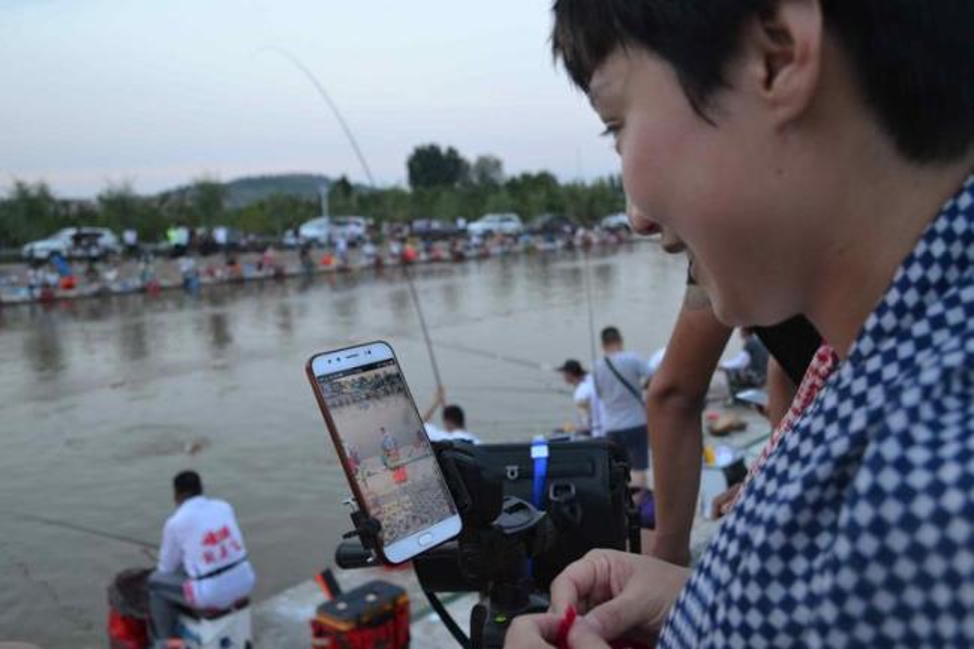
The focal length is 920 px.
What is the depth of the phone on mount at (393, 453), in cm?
130.4
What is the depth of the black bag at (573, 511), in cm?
163.3
